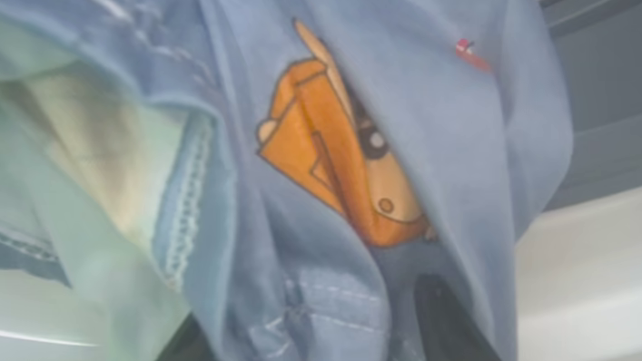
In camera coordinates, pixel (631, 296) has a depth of 0.156 m.
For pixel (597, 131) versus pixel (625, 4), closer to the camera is pixel (597, 131).
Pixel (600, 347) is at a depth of 0.159 m.
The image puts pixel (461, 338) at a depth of 0.078 m.
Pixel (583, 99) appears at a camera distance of 0.118 m.
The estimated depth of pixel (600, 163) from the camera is 0.110 m.
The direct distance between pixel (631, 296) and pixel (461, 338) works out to 0.121 m.
